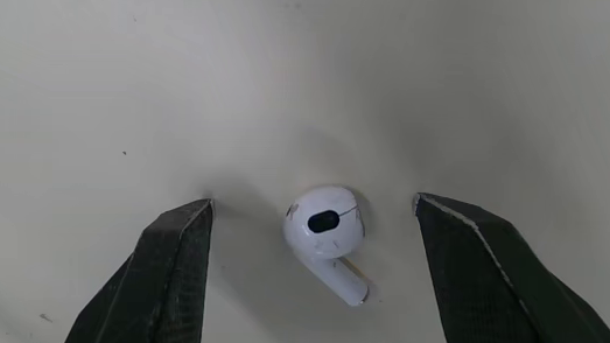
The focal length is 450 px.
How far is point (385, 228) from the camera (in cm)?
10.4
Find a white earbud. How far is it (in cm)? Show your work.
Location: (324, 229)
Opposite edges: (292, 249), (359, 244)
Span in pixels = sqrt((359 - 292)^2 + (249 - 244)^2) = 67 px
Actual span: about 1.5 cm
Distance from the camera = focal length * actual span / span in pixels = 450 * 1.5 / 67 = 10.1 cm
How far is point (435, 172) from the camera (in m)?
0.100
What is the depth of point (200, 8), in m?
0.091
